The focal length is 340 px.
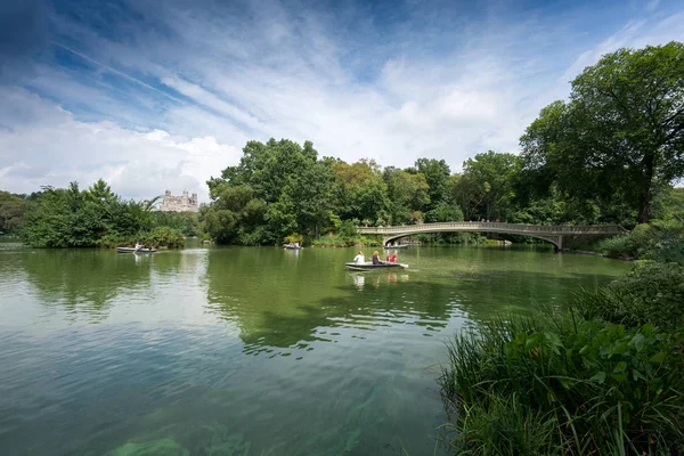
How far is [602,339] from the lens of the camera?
3.21 meters

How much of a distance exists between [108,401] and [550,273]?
20345 mm

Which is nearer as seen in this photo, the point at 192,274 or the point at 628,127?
the point at 192,274

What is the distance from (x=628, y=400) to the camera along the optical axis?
301 cm

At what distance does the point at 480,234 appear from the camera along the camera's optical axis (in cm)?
5866

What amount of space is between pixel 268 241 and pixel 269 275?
29.5 metres

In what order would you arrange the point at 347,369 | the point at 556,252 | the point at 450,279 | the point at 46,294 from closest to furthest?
the point at 347,369 → the point at 46,294 → the point at 450,279 → the point at 556,252

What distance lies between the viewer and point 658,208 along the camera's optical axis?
131 ft

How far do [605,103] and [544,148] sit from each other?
628 cm

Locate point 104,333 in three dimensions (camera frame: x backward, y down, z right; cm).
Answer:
(-823, 254, -573)

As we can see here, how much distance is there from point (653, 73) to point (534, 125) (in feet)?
33.7

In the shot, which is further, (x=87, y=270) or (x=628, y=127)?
(x=628, y=127)

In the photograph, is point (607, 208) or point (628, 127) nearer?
point (628, 127)

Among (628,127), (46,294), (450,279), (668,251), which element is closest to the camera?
(668,251)

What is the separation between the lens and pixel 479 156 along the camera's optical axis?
58.3 meters

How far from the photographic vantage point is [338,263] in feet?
79.4

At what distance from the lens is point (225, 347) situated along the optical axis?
7277mm

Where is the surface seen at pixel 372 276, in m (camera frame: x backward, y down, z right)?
(-17.88, 2.54, 1.58)

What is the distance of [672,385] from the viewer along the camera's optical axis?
314 cm

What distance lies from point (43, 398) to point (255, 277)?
12.0 metres

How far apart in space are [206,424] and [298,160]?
147 ft

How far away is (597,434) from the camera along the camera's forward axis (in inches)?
118

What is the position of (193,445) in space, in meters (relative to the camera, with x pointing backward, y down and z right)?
(-4.00, 2.55, -1.74)
